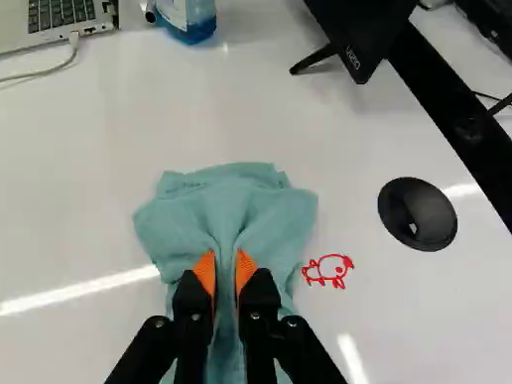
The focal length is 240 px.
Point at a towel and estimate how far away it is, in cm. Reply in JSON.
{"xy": [233, 207], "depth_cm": 20.1}
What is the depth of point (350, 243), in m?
0.251
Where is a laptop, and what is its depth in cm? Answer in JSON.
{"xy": [46, 8], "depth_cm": 36.2}
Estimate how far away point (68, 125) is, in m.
0.298
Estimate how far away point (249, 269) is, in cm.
16.1
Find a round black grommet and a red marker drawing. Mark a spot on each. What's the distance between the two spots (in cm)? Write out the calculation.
Round black grommet: at (417, 215), depth: about 26.3 cm
Red marker drawing: at (329, 270), depth: about 24.1 cm
Gap in the image plane: about 12.2 cm
Depth gap = 26.3 - 24.1 = 2.2 cm
Total distance = sqrt(gap in the image plane^2 + depth gap^2) = sqrt(12.2^2 + 2.2^2) = 12.4 cm
